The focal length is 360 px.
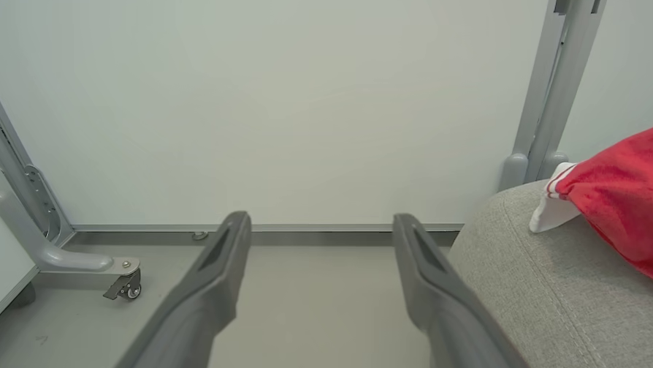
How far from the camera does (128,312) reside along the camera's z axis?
2.254 feet

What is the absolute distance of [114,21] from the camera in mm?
566

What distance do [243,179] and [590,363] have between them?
605 mm

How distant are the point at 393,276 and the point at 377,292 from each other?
5.6 centimetres

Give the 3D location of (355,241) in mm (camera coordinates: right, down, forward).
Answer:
(67, 134, 828)

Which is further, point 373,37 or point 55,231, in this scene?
point 55,231

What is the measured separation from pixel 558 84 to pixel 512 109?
7.7cm

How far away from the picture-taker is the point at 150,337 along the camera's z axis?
2.64 inches

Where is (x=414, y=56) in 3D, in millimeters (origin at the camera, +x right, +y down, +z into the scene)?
(140, -202, 583)

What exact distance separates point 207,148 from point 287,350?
397mm

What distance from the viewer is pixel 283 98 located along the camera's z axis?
0.627 metres

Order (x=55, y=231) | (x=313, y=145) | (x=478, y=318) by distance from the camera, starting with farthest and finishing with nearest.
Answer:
(x=55, y=231) > (x=313, y=145) > (x=478, y=318)

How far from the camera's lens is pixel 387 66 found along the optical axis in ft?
1.944

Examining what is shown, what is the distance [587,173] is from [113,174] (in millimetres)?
783

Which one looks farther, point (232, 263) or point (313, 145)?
point (313, 145)

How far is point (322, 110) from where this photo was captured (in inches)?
24.96

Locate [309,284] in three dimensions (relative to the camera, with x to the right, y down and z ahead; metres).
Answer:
(-0.035, 0.206, 0.728)

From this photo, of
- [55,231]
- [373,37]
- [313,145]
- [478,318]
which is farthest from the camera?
[55,231]

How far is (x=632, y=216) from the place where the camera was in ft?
0.761

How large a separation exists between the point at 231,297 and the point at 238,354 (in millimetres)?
592

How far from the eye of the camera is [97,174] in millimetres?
726

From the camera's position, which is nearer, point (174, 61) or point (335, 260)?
point (174, 61)

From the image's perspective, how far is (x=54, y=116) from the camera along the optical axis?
660 mm
